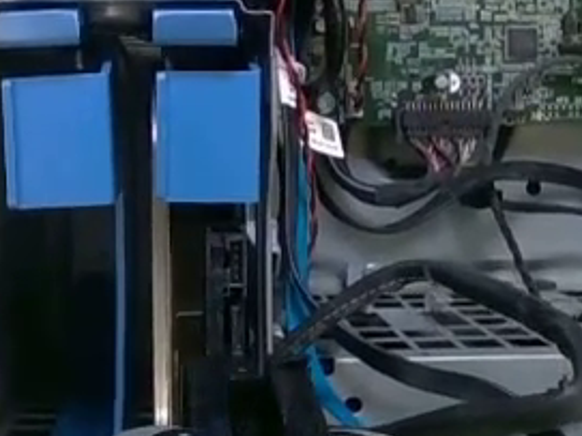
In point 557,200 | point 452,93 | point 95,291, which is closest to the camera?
point 95,291

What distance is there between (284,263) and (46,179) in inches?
3.41

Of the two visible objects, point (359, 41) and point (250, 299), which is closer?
point (250, 299)

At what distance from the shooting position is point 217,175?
0.166 meters

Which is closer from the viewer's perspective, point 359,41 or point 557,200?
point 359,41

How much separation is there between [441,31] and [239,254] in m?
0.165

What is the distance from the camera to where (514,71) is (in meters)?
0.315

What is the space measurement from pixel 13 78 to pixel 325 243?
178 mm

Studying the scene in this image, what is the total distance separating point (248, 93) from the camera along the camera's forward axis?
166mm

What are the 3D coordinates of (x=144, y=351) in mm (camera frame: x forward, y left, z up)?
(192, 33, -30)

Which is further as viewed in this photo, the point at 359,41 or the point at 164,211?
the point at 359,41

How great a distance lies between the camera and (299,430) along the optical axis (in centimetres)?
12.5

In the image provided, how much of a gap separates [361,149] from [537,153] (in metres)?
0.067

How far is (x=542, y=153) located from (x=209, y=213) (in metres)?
0.192

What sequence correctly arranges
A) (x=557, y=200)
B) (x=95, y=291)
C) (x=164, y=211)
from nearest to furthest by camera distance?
1. (x=164, y=211)
2. (x=95, y=291)
3. (x=557, y=200)

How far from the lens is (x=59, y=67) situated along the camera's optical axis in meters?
0.165

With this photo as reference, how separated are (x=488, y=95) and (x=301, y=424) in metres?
0.212

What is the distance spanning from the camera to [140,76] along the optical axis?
0.175 meters

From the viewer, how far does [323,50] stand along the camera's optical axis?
0.849 feet

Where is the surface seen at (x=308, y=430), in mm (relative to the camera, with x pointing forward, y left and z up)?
(124, -2, -30)

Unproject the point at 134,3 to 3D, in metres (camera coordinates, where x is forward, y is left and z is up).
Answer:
(0.162, 0.031, 0.042)

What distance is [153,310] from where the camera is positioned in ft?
0.587

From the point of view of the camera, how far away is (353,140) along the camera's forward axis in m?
0.315
